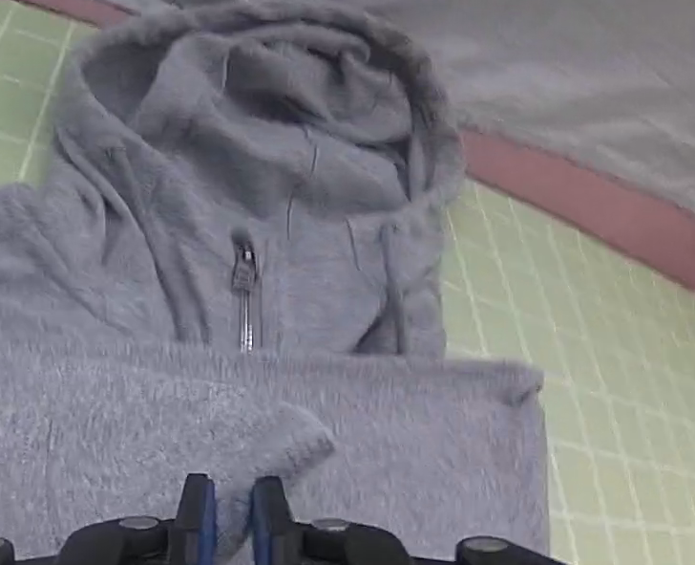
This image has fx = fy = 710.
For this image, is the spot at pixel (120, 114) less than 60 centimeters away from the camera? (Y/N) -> Y
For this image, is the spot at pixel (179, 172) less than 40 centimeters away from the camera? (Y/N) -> Y
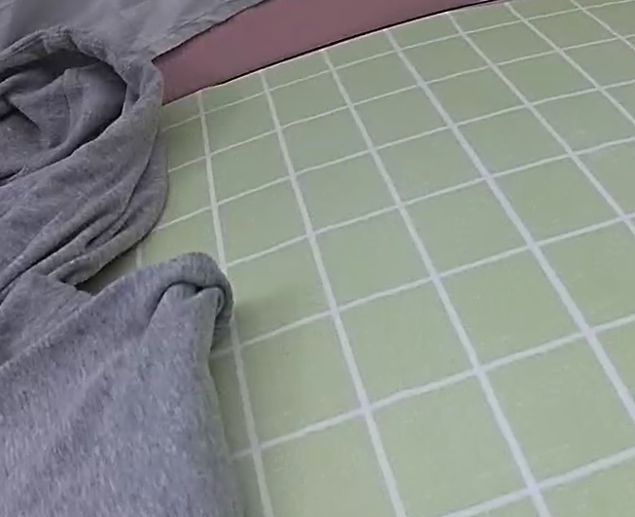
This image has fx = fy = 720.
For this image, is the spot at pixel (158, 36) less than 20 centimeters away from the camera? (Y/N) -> N
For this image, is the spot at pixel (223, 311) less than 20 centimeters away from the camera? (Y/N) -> N
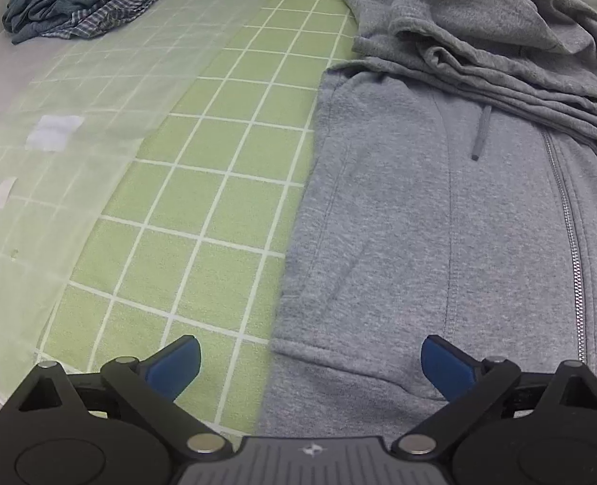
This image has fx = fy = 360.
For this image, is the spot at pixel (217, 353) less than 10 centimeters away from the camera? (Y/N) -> N
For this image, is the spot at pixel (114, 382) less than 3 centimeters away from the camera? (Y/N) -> N
